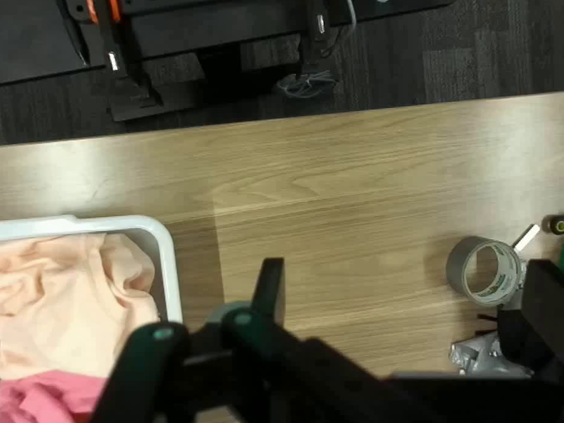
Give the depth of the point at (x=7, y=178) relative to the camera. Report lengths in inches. 22.3 inches
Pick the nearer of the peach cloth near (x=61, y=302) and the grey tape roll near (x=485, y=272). the peach cloth
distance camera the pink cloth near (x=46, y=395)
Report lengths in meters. 0.566 meters
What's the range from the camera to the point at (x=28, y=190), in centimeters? 57.2 centimeters
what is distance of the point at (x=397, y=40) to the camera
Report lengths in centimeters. 134.3 centimeters
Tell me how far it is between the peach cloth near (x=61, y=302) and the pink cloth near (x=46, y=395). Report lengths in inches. 6.8 inches
